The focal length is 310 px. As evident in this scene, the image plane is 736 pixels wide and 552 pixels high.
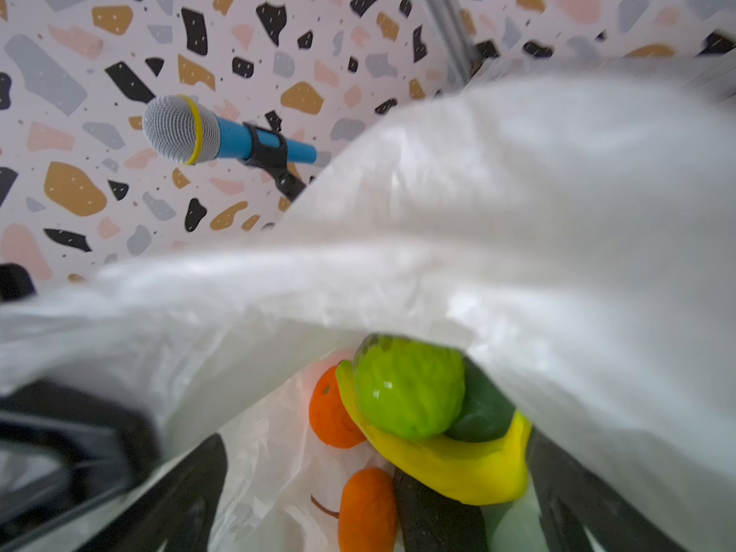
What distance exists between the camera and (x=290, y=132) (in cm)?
48.4

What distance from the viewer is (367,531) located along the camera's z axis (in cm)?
21.6

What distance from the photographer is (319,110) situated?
48.7 centimetres

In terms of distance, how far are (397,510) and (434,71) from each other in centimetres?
58.8

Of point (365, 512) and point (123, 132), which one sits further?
point (123, 132)

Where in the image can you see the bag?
(565, 215)

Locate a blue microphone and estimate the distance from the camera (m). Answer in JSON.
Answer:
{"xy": [192, 129], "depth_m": 0.253}

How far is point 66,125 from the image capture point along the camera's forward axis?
383 mm

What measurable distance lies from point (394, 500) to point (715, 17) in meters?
0.481

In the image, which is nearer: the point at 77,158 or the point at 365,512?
the point at 365,512

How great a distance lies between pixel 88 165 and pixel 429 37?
0.524 m

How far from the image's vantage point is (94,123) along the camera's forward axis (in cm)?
39.3

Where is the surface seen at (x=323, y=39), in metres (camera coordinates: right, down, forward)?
(-0.063, -0.321, 0.445)

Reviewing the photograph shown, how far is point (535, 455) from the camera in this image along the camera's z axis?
88 millimetres

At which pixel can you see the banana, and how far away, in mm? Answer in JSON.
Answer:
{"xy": [465, 468], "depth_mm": 185}

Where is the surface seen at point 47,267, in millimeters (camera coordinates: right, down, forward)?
(-438, -11, 438)

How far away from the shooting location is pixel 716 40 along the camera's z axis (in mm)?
277

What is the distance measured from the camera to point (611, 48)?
35.0 cm

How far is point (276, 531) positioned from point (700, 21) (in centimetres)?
55.1

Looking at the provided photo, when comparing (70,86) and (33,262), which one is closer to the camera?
(70,86)
